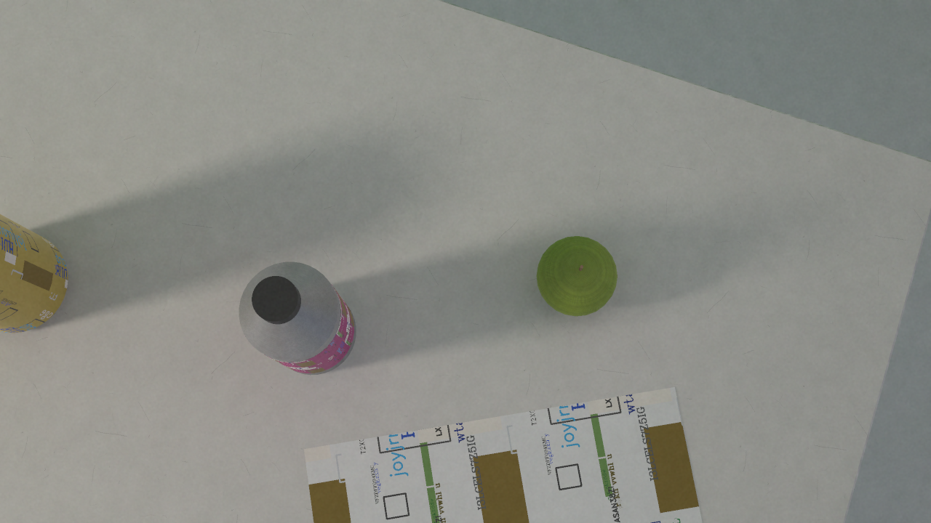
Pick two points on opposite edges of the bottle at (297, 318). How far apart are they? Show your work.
Actual size ≈ 6.7 cm
Endpoints: (274, 359), (323, 275)
Apparent size = sqrt((323 - 274)^2 + (359 - 275)^2) = 97 px
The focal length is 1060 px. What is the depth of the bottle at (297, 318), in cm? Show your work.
Distance from the camera = focal length * actual size / apparent size = 1060 * 6.7 / 97 = 73.2 cm
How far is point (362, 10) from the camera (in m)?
0.907
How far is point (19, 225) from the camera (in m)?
0.802
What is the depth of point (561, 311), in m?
0.827
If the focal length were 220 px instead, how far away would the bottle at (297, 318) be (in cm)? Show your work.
Distance from the camera = focal length * actual size / apparent size = 220 * 6.7 / 97 = 15.2 cm
